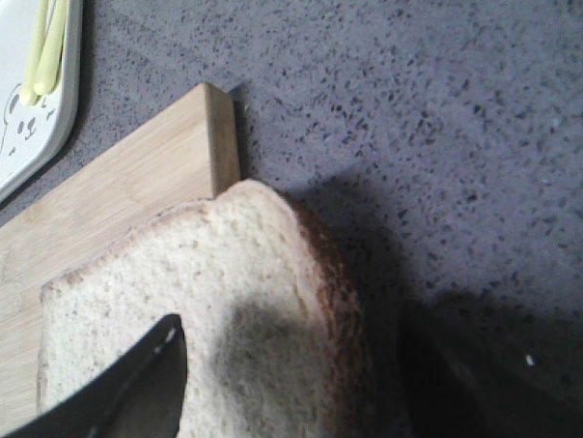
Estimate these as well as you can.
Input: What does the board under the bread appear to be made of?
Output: Wood
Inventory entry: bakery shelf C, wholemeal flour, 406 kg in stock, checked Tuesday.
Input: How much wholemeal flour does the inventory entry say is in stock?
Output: The entry lists 406 kg of wholemeal flour in stock.
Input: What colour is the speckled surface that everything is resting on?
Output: Dark grey
Input: Where along the depth axis is the spot at (167, 385), counting from the camera? No need to be exact. Say it as you would aloud.
Output: Ninety-five millimetres.
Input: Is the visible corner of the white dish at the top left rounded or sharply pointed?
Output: Rounded
Input: distance the spot at (167, 385) and the bread near (252, 283)
No need to be exact. Say it as you would aloud.
Output: Forty-two millimetres.
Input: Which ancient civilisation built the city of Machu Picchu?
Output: The Inca
